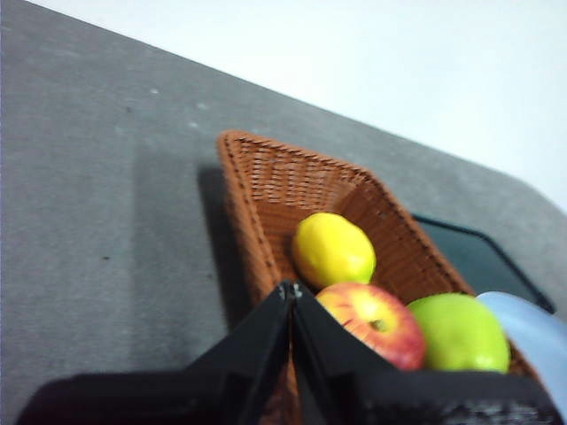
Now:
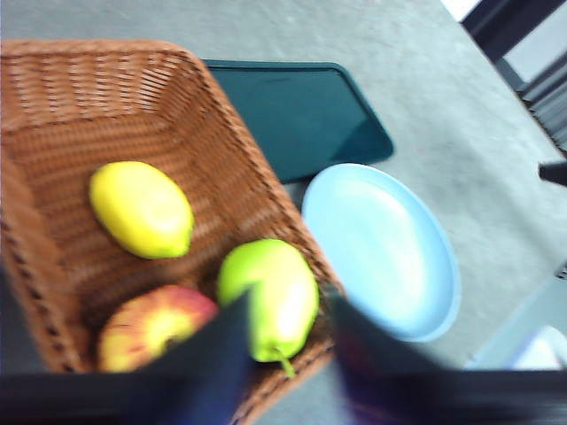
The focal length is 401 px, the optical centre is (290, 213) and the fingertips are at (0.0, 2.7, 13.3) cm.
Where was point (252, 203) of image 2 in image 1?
[423, 282]
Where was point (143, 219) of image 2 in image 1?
[340, 246]
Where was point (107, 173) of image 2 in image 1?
[314, 217]
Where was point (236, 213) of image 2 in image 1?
[404, 293]
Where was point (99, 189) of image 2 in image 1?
[307, 227]
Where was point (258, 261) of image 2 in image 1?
[446, 301]
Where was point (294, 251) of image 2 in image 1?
[482, 306]
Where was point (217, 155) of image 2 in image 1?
[389, 246]
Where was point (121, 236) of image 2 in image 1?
[317, 263]
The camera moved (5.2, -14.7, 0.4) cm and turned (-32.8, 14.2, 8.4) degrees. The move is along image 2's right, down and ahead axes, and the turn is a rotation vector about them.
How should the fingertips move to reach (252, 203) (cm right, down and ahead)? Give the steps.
In image 1: (423, 282)
Lens distortion: small
Without the rotation = (423, 282) rotated by (32.8, -14.2, -8.4) degrees = (314, 30)
Shift in y = 30 - 203 = -173 px
Pixels from centre = 30 - 213 = -183 px
Depth = (focal length * move down - pixels from centre * move ahead) / shift = (401 * (-14.7) - (-183) * 0.4) / (-173) = (-5894.7 - (-73.2)) / (-173) = -5821.5 / (-173) = 33.7 cm
Right of the camera = (x - centre x) * depth / focal length = (252 - 290) * 33.7 / 401 = -3.2 cm
Down from the camera = (y - centre y) * depth / focal length = (203 - 213) * 33.7 / 401 = -0.8 cm
Offset = (right, down, depth) - fingertips = (-3.2, -0.8, 33.7) - (0.0, 2.7, 13.3) = (-3.2, -3.5, 20.4) cm
If I closed now, would that point be between the fingertips? no
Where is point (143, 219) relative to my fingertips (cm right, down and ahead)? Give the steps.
In image 1: (340, 246)
Lens distortion: small
Without the rotation = (340, 246) rotated by (32.8, -14.2, -8.4) degrees = (223, -3)
Shift in y = -3 - 219 = -222 px
Pixels from centre = -3 - 213 = -216 px
Depth = (focal length * move down - pixels from centre * move ahead) / shift = (401 * (-14.7) - (-216) * 0.4) / (-222) = (-5894.7 - (-86.4)) / (-222) = -5808.3 / (-222) = 26.2 cm
Right of the camera = (x - centre x) * depth / focal length = (143 - 290) * 26.2 / 401 = -9.6 cm
Down from the camera = (y - centre y) * depth / focal length = (219 - 213) * 26.2 / 401 = 0.4 cm
Offset = (right, down, depth) - fingertips = (-9.6, 0.4, 26.2) - (0.0, 2.7, 13.3) = (-9.6, -2.3, 12.9) cm
If I closed now, would that point be between the fingertips? no
